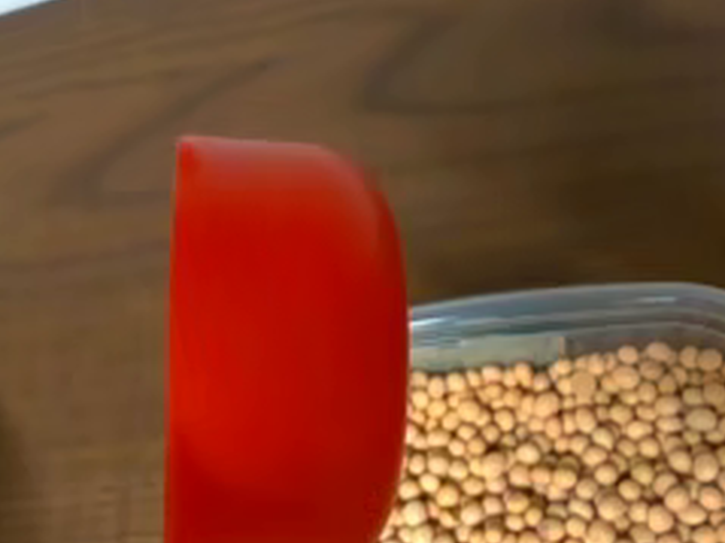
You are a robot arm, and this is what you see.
Can you tell me which is farther away, the surface at (x=389, y=447) or the surface at (x=532, y=250)?
Answer:
surface at (x=532, y=250)
Please tell me the depth of the surface at (x=128, y=101) as seen from the camera. In cm, please. Just the number.
Answer:
43.2
Please give distance of the surface at (x=128, y=101) from the surface at (x=471, y=244). In cm, please. Just the number.
Answer:
16.5
in the picture how much farther away the surface at (x=292, y=83) is than the surface at (x=138, y=486)
In cm, please. Just the number.
Answer:
5.6
Tell me which of the surface at (x=471, y=244) and the surface at (x=344, y=401) is more distant from the lens.
Answer:
surface at (x=471, y=244)
